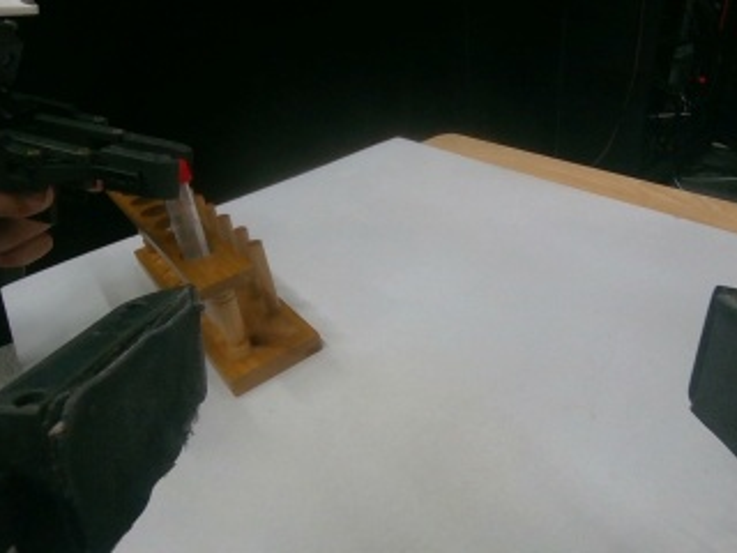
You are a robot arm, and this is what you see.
Question: Of pixel (696, 457) and the tube @ (185, 226), which lies nearer to the camera?
A) pixel (696, 457) B) the tube @ (185, 226)
Answer: A)

Question: Need depth of pixel (459, 109) from the camera.
A) 167 cm B) 59 cm C) 99 cm
Answer: A)

Question: Which has more distance from the camera: pixel (86, 144) or pixel (542, 512)?
A) pixel (542, 512) B) pixel (86, 144)
Answer: B)

Question: Which one is closer up, pixel (551, 194) or pixel (652, 397)?
A) pixel (652, 397) B) pixel (551, 194)
Answer: A)

Question: How much distance separates the camera from pixel (47, 194)?
A) 16 cm B) 27 cm
Answer: B)

Question: What is the direct line distance between the tube @ (185, 226) and pixel (696, 457)?
A) 31 cm B) 51 cm
Answer: A)

